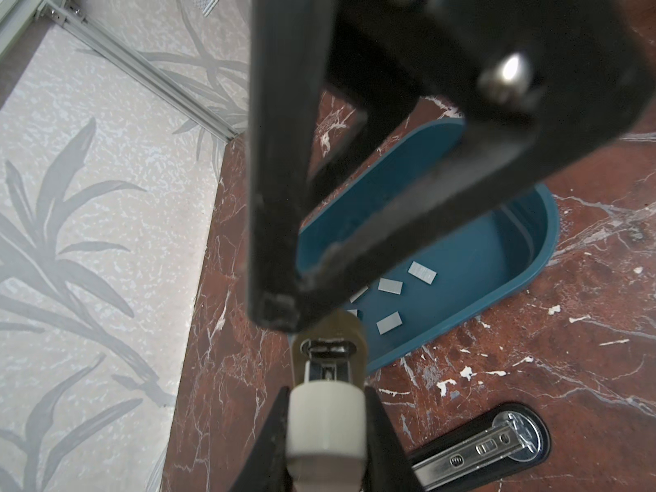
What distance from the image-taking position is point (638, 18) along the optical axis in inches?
9.37

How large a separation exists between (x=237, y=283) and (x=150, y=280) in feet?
0.652

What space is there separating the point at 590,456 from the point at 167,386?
0.595m

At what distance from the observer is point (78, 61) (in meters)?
0.532

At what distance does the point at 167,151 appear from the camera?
63.6 centimetres

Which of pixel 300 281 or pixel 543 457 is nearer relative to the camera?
pixel 300 281

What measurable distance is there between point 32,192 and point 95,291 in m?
0.173

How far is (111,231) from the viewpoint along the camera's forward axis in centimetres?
51.3

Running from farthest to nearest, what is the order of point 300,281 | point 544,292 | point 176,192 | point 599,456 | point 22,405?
point 176,192, point 22,405, point 544,292, point 599,456, point 300,281

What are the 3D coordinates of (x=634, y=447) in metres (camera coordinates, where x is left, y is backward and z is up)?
(-0.188, -0.169, -0.116)

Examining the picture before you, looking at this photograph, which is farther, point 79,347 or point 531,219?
point 79,347

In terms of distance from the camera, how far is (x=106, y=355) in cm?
46.5

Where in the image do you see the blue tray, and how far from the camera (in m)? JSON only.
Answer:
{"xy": [550, 230], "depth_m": 0.174}

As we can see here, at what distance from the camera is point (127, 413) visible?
46.7cm

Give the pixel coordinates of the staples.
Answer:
[389, 285]

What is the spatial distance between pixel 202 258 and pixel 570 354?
1.990 feet

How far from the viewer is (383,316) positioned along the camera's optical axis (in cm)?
29.2

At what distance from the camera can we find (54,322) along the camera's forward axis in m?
0.426

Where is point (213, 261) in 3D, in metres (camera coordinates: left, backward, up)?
(0.233, -0.565, -0.029)
